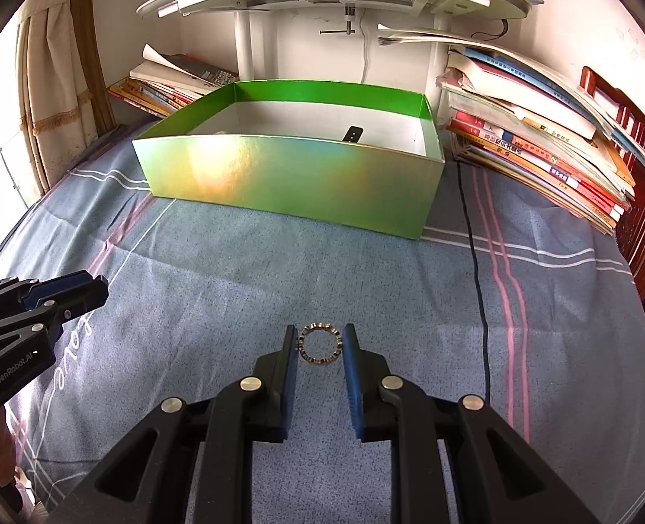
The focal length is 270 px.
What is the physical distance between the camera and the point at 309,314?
16.1 centimetres

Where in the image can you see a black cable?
(475, 261)

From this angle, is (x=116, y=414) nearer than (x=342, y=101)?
Yes

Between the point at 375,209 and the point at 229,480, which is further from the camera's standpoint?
the point at 375,209

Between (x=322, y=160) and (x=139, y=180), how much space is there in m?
0.263

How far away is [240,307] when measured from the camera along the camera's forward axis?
0.537ft

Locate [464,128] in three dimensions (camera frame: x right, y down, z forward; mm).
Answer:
(184, -174, 278)

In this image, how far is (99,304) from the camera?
0.125 meters

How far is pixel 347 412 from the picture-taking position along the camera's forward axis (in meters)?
0.123

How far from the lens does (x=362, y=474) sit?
10.0cm

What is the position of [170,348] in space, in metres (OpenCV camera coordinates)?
(-0.096, 0.054, 0.142)

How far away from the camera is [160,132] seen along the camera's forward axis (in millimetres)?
222

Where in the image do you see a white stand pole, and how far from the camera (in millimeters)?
[244, 45], 349 millimeters

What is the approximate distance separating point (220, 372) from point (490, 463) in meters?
0.138

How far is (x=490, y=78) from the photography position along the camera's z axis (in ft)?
0.575

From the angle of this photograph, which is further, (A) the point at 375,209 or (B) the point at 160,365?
(A) the point at 375,209

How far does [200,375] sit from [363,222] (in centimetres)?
15.7

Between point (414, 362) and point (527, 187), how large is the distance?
10.77 inches

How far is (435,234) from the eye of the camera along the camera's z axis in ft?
0.683
